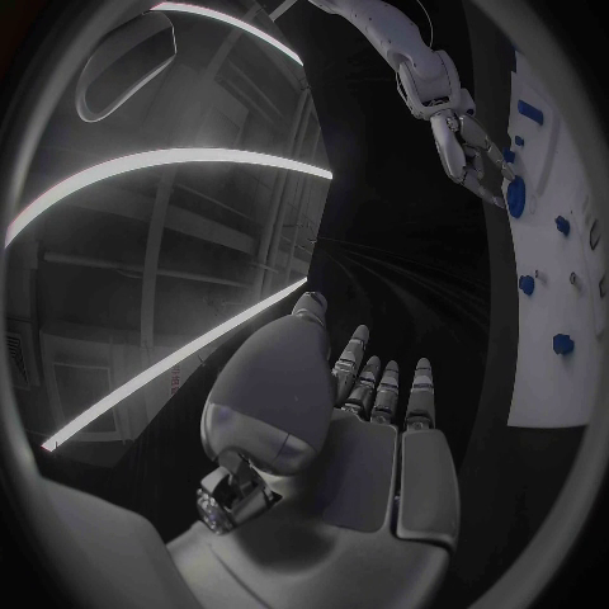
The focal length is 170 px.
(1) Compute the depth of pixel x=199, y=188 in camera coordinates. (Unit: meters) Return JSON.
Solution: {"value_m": 1.59}
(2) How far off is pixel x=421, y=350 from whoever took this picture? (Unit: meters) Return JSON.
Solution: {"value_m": 0.72}
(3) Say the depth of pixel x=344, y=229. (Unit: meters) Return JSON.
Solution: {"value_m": 1.26}
